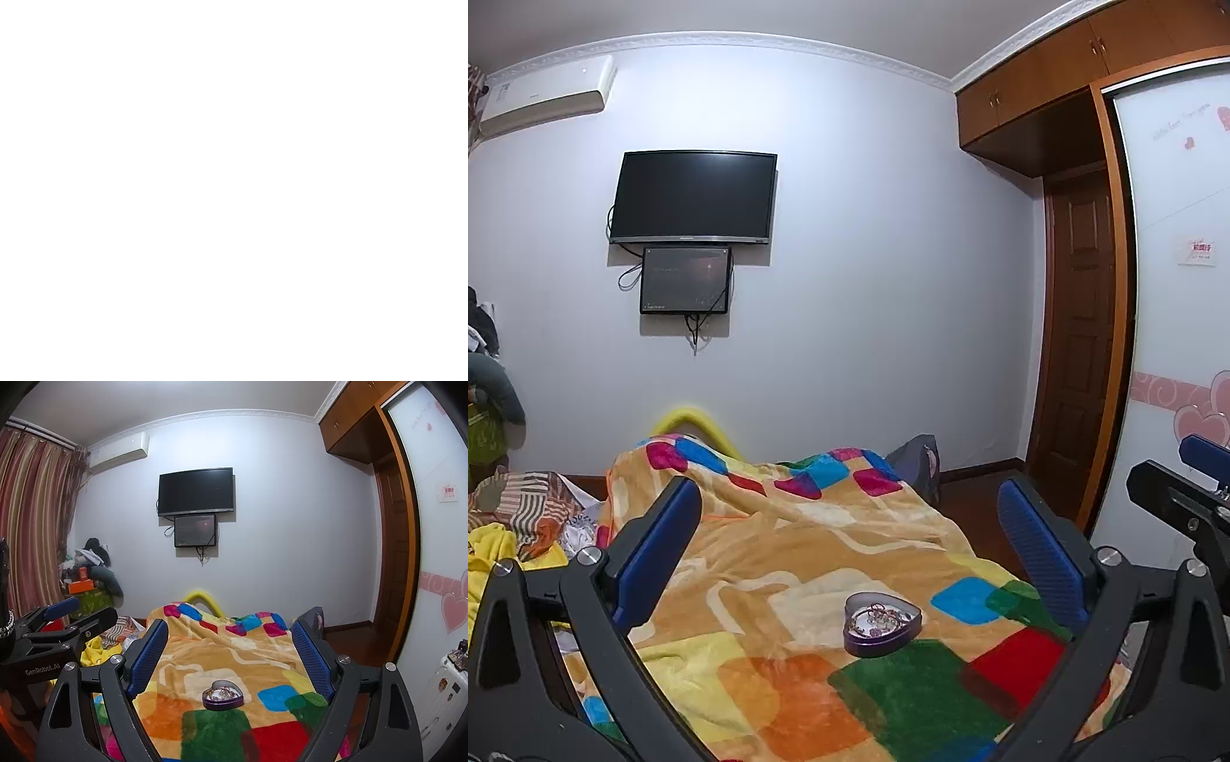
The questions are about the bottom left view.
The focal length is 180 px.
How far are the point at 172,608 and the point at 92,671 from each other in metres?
0.890

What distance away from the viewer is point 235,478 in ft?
5.154

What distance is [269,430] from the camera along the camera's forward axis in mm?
1459

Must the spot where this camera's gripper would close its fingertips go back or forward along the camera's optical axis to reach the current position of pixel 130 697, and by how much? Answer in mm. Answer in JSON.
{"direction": "back", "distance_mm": 61}

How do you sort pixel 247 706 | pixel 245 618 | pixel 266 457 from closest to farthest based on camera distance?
1. pixel 247 706
2. pixel 245 618
3. pixel 266 457

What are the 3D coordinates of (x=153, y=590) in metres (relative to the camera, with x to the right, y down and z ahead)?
(-0.786, 0.160, 1.775)

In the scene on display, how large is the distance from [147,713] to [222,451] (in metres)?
2.001

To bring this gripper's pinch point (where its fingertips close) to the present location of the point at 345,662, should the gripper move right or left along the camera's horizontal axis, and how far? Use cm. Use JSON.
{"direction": "right", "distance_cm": 6.8}

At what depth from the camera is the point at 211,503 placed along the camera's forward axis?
1.555 metres

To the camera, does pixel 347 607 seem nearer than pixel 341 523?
No

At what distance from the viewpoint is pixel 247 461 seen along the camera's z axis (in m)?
1.535

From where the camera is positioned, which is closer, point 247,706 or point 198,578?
point 247,706

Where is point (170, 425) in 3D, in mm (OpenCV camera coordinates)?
(-667, -1725, 1478)

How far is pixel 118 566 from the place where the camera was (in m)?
1.749

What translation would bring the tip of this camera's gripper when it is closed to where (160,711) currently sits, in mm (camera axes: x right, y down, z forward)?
(-153, 268, 171)

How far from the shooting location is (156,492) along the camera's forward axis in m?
1.620

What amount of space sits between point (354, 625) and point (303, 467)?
1911mm

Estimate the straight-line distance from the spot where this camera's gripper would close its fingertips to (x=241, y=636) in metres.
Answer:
0.835

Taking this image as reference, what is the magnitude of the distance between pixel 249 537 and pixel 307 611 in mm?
968

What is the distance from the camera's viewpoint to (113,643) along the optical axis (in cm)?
93.1

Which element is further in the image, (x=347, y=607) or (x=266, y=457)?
(x=347, y=607)

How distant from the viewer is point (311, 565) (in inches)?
65.77

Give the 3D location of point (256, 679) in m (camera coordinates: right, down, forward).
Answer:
(0.085, 0.308, 0.470)

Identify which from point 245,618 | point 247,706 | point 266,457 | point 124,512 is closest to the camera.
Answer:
point 247,706

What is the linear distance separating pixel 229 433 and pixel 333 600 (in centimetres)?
212.2

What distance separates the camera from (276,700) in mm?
372

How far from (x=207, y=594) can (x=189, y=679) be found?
4.255 feet
